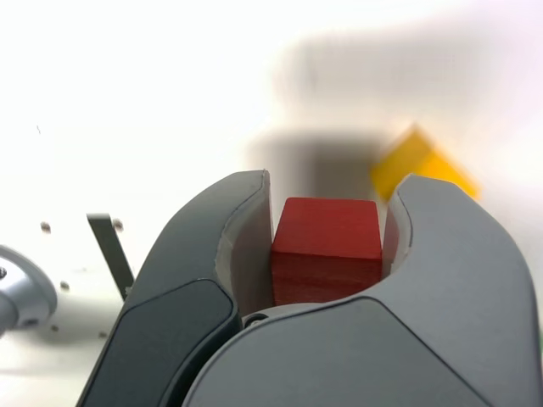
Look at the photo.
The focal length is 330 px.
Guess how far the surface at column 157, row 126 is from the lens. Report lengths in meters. Approx. 0.219 meters
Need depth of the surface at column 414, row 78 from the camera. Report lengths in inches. Approx. 7.5 inches
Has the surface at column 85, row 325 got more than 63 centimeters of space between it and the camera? No
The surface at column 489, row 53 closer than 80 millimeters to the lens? No
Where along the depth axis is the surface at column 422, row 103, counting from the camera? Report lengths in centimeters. Approx. 19.8 centimeters
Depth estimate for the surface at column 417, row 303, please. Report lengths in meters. Approx. 0.060 meters
